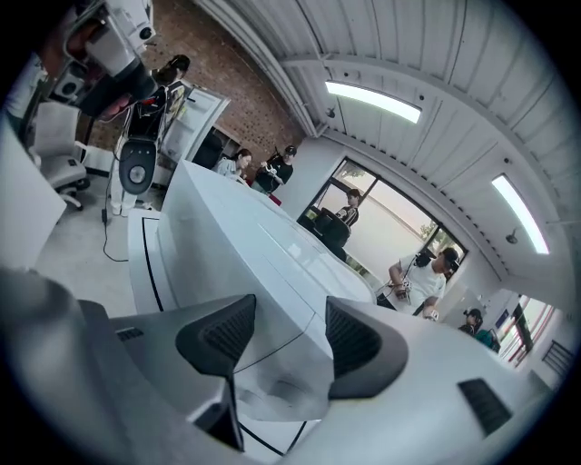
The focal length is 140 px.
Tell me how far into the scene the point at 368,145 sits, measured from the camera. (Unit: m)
2.40 m
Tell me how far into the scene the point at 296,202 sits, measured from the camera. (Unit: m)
3.35 m
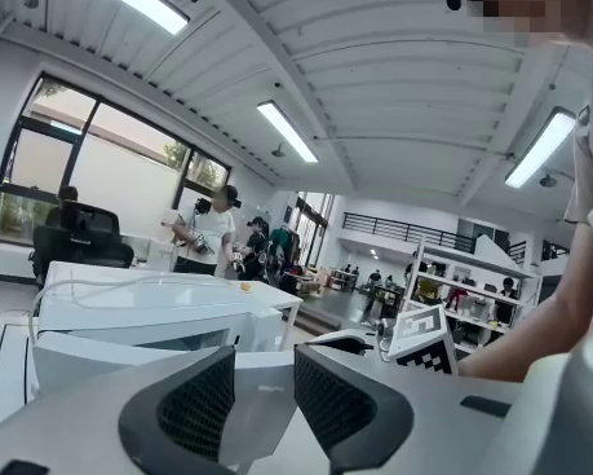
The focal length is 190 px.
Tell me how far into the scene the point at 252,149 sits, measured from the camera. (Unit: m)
3.50 m
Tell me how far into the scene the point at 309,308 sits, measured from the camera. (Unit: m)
3.73 m
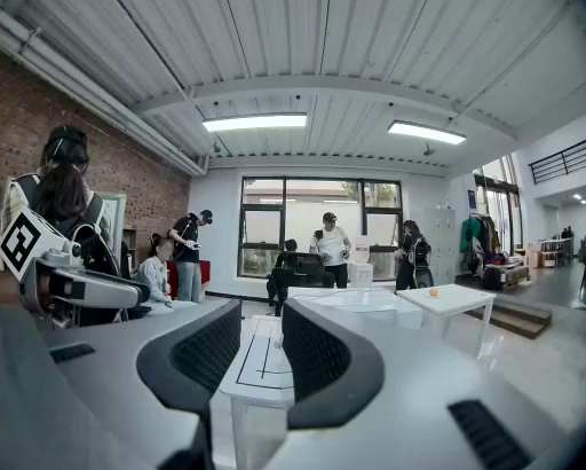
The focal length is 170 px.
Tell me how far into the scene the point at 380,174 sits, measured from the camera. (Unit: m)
3.48 m
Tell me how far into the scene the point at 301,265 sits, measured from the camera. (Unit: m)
1.35 m
